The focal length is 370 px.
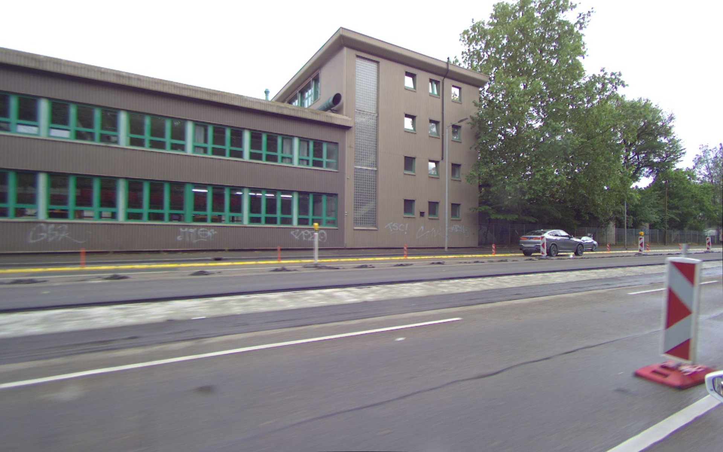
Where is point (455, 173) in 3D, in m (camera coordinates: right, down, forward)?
(8.94, -5.14, 36.18)

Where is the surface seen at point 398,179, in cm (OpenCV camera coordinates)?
(302, -417, 3237)

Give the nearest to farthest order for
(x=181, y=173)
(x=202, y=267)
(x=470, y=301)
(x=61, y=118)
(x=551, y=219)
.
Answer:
(x=470, y=301) < (x=202, y=267) < (x=181, y=173) < (x=61, y=118) < (x=551, y=219)

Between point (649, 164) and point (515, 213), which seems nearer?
point (515, 213)

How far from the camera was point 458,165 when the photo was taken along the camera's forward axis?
1423 inches

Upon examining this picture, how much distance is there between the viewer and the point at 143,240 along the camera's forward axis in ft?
73.8

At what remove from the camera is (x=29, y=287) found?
8.13 m

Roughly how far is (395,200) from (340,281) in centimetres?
2273

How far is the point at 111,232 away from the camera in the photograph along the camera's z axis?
71.0ft

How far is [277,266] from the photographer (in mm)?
13560

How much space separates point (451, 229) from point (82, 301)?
104 ft

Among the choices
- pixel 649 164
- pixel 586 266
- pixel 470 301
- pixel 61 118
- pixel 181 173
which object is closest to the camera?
pixel 470 301

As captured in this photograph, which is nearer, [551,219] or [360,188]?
[360,188]

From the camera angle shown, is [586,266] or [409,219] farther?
[409,219]

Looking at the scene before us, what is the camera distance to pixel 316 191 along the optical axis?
28.5 meters

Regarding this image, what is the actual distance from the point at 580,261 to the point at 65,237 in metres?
26.8

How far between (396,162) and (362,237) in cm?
716

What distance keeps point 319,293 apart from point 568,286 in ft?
23.0

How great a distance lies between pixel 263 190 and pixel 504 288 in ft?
66.1

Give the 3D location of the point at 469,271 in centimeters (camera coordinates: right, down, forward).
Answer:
(358, 140, 1265)

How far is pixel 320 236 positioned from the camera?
2854 centimetres

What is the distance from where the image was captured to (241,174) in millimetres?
25508

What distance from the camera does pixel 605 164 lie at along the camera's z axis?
3559cm
